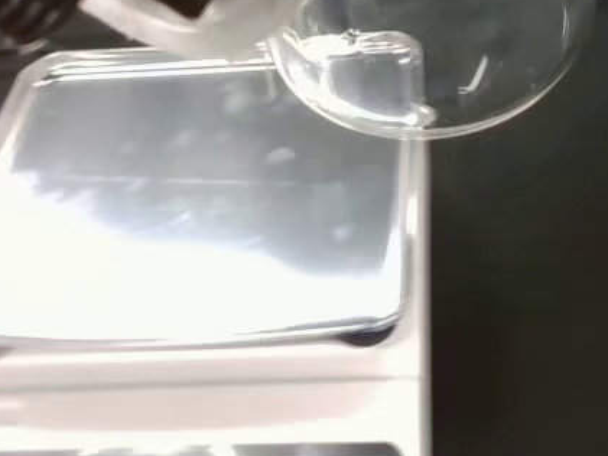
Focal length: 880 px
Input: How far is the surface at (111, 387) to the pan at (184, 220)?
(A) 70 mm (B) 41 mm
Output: A
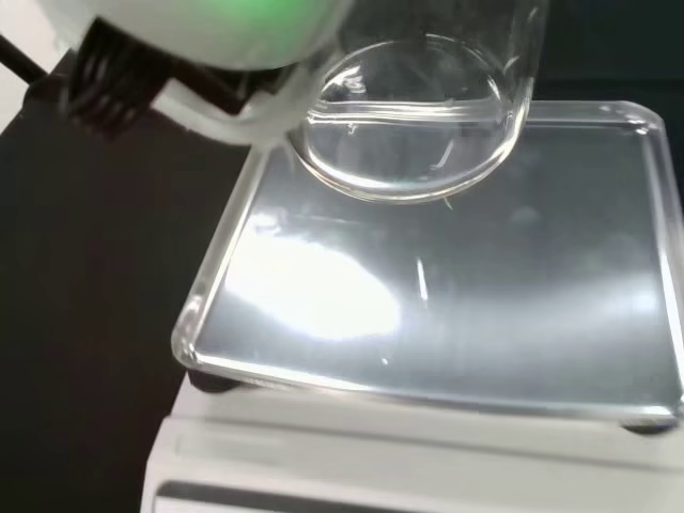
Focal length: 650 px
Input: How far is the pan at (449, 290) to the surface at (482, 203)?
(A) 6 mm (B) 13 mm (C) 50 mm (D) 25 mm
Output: C
